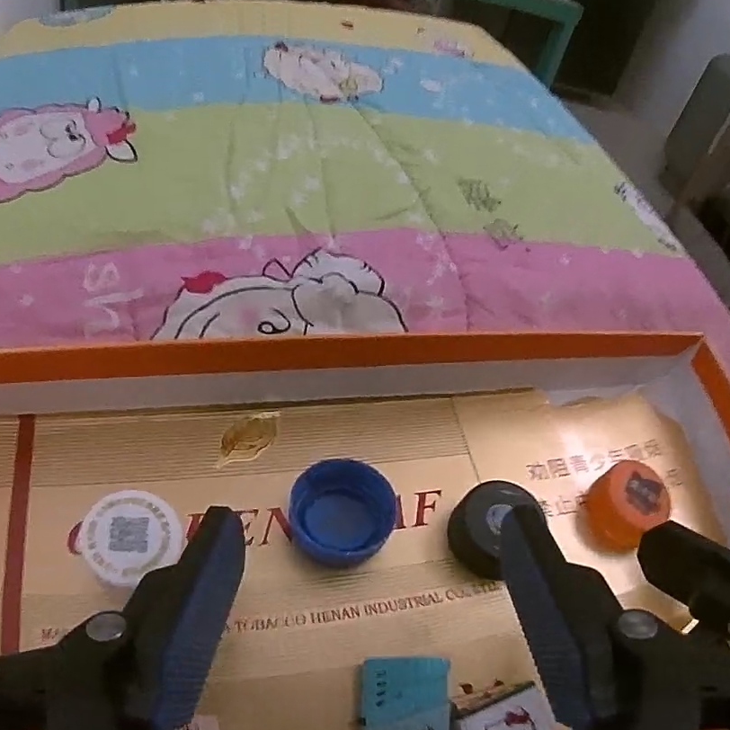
<question>Which piece, left or right, would the blue cap at (344,502) land in if the picture were sliced top to bottom at a point between the blue cap at (344,502) and the orange cap at (629,498)?</question>
<answer>left</answer>
<question>If the orange cap at (629,498) were moved halfway toward the blue cap at (344,502), would it then be left of the blue cap at (344,502) in the camera's view?</question>
<answer>no</answer>
